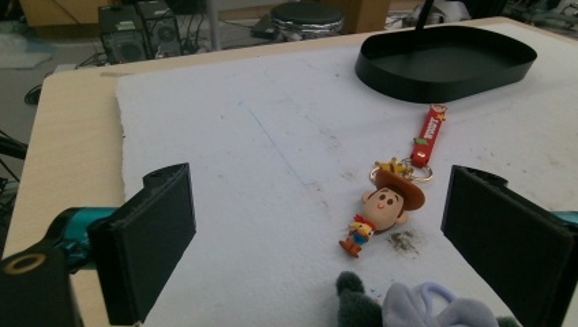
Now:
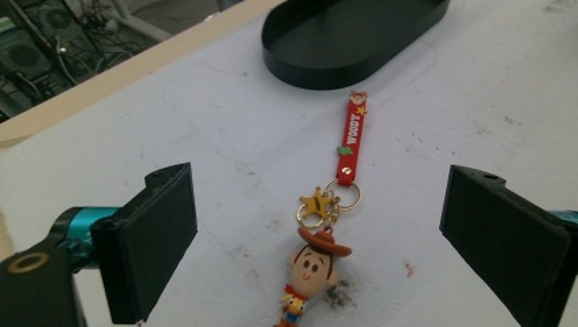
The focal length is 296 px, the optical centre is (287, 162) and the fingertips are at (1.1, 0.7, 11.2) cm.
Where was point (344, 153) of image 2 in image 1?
[420, 142]
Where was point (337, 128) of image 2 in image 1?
[414, 127]
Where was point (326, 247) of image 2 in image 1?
[404, 186]
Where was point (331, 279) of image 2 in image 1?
[401, 219]
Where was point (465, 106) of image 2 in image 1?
[538, 142]
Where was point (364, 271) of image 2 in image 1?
[429, 231]
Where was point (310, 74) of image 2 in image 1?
[397, 81]
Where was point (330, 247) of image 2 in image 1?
[408, 187]
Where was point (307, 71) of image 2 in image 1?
[396, 78]
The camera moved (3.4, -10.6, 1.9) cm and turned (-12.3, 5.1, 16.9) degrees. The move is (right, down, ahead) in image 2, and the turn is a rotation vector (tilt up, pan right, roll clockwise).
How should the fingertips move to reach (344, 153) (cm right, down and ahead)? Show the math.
Same point in image 1: (420, 142)
Lens distortion: small
Corrected for the turn = (420, 142) rotated by (12.3, -5.1, -16.9) degrees = (375, 44)
Shift in y = 44 - 153 = -109 px
Pixels from centre = 44 - 162 = -118 px
Depth = (focal length × move down - pixels from centre × move ahead) / shift = (296 × (-10.6) - (-118) × 1.9) / (-109) = (-3137.6 - (-224.2)) / (-109) = -2913.4 / (-109) = 26.7 cm
Right of the camera = (x - centre x) × depth / focal length = (344 - 287) × 26.7 / 296 = 5.1 cm
Down from the camera = (y - centre y) × depth / focal length = (153 - 162) × 26.7 / 296 = -0.8 cm
From the fingertips = (right, down, depth) - fingertips = (5.1, -0.8, 26.7) - (1.1, 0.7, 11.2) = (4.0, -1.5, 15.5) cm
Between the fingers? no
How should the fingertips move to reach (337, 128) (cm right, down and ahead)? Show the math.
Same point in image 1: (414, 127)
Lens distortion: small
Corrected for the turn = (414, 127) rotated by (12.3, -5.1, -16.9) degrees = (366, 29)
Shift in y = 29 - 128 = -99 px
Pixels from centre = 29 - 162 = -133 px
Depth = (focal length × move down - pixels from centre × move ahead) / shift = (296 × (-10.6) - (-133) × 1.9) / (-99) = (-3137.6 - (-252.7)) / (-99) = -2884.9 / (-99) = 29.1 cm
Right of the camera = (x - centre x) × depth / focal length = (337 - 287) × 29.1 / 296 = 4.9 cm
Down from the camera = (y - centre y) × depth / focal length = (128 - 162) × 29.1 / 296 = -3.3 cm
From the fingertips = (right, down, depth) - fingertips = (4.9, -3.3, 29.1) - (1.1, 0.7, 11.2) = (3.8, -4.0, 17.9) cm
Between the fingers? no
